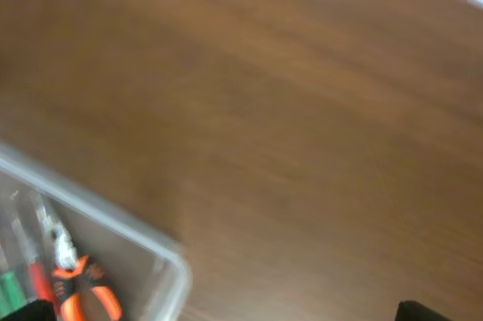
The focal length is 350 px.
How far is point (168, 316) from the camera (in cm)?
34.1
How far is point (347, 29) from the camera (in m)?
0.341
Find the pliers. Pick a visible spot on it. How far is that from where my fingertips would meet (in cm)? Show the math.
Where the fingertips would meet: at (223, 318), depth ≈ 9.5 cm
Pliers: at (75, 266), depth ≈ 32.6 cm
Forward = object depth - fingertip depth = 32.6 - 9.5 = 23.1 cm
Right of the fingertips ≈ -13.9 cm
Down from the fingertips ≈ 3.6 cm
Total distance = √(forward² + right² + down²) = √(23.1² + (-13.9)² + 3.6²) = 27.2 cm
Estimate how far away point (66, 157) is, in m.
0.330
